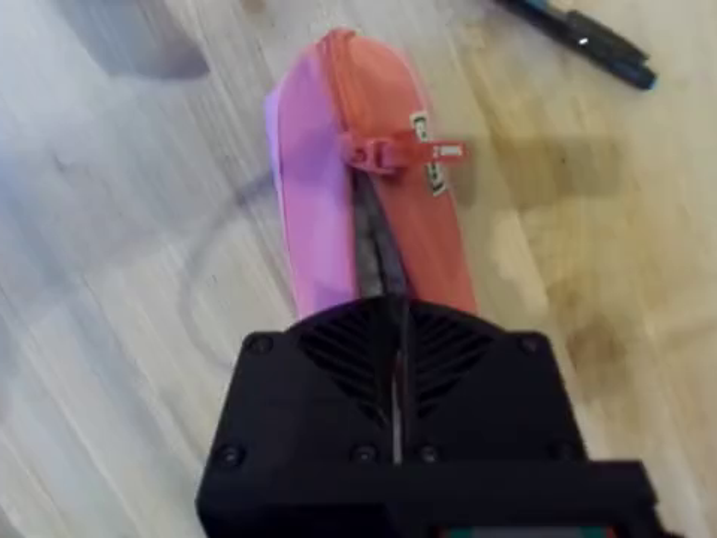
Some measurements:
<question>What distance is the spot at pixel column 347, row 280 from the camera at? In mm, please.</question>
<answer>216 mm</answer>
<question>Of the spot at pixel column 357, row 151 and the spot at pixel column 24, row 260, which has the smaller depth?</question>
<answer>the spot at pixel column 357, row 151</answer>
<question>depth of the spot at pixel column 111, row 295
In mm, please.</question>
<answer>308 mm</answer>
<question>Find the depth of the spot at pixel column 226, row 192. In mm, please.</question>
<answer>292 mm</answer>
